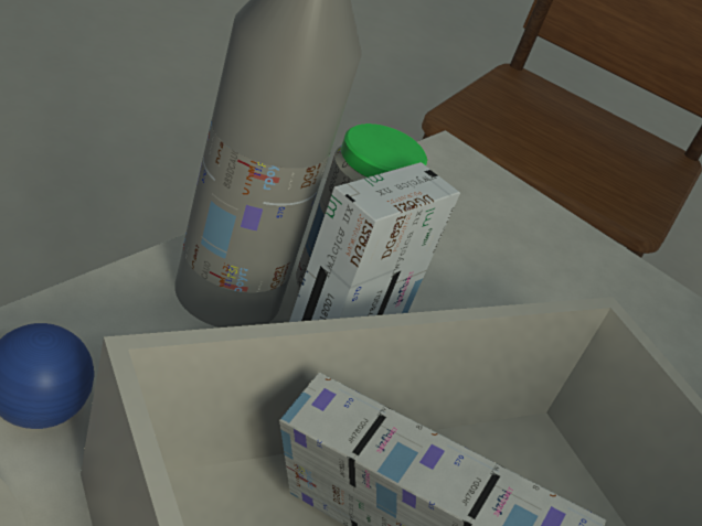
If I'm looking through this camera, how far away is the spot at (340, 272)?
Answer: Approx. 61.7 centimeters.
If I'm looking through this camera, how far away is the box at (375, 245)?
Answer: Approx. 60.1 centimeters.
If I'm looking through this camera, how far away is the ball at (38, 376)?
Answer: Approx. 53.6 centimeters.
If I'm looking through this camera, how far away is the spot at (257, 358)?
Answer: Approx. 53.6 centimeters.
If I'm looking through this camera, how far away is the spot at (625, 446)?
Answer: Approx. 65.1 centimeters.
If I'm looking through this camera, how far away is the spot at (242, 303)?
Answer: Approx. 68.5 centimeters.
